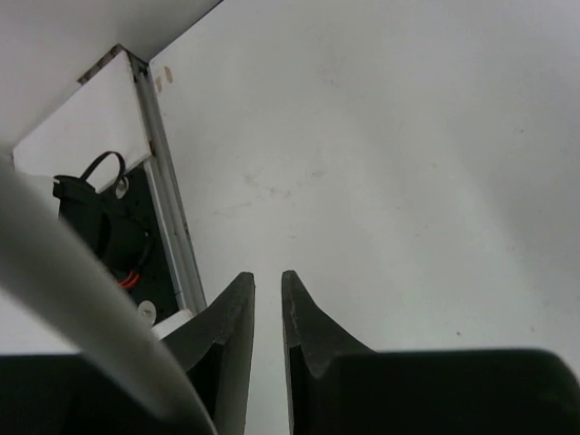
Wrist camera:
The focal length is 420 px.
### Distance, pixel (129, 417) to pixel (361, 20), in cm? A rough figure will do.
They're about 44 centimeters apart.

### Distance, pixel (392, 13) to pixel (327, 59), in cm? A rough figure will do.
They're about 7 centimeters apart.

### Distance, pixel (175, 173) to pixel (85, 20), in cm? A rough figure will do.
They're about 26 centimeters apart.

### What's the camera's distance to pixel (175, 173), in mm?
I'd estimate 493 millimeters.

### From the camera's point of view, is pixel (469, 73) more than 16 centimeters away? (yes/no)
Yes.

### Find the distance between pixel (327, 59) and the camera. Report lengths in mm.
Its depth is about 424 millimeters.

